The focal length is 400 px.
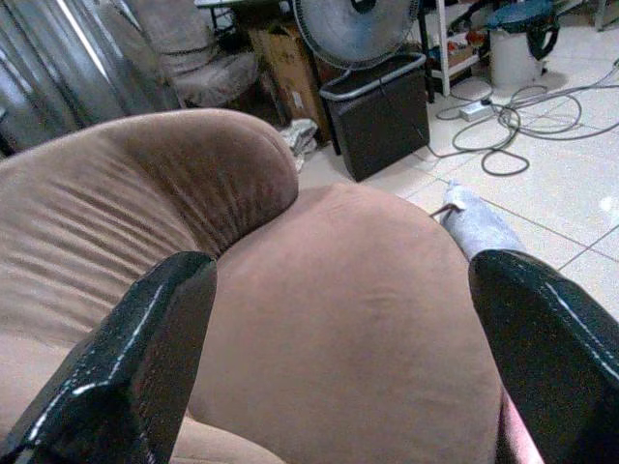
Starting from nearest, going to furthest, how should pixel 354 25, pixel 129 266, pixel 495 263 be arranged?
pixel 495 263 < pixel 129 266 < pixel 354 25

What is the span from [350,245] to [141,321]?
0.666 m

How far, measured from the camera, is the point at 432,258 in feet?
2.173

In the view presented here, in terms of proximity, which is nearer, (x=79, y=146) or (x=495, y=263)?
(x=495, y=263)

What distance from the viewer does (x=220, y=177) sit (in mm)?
835

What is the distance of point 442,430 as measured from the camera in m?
0.469

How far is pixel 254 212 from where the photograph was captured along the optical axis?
899mm

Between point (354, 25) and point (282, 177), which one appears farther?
point (354, 25)

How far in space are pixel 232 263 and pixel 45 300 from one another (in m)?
0.358

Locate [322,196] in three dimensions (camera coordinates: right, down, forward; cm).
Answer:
(3.0, -8.3, 93.0)

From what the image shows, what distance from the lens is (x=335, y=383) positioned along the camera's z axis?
53.7 cm

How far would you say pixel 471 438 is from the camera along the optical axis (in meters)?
0.466

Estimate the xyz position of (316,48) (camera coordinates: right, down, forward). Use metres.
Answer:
(0.026, -0.662, 1.434)

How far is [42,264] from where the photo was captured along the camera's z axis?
1.847ft

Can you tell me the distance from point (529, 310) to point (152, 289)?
73 millimetres

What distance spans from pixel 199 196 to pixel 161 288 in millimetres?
774

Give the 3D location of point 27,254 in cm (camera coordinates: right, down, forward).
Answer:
(-39.4, 3.1, 56.0)

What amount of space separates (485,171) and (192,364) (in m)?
1.497

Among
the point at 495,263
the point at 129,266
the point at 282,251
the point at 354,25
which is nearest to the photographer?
the point at 495,263

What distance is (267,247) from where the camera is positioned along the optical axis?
82.9 centimetres

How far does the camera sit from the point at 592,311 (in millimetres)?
69

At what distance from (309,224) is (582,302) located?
2.497 ft

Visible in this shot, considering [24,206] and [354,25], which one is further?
[354,25]
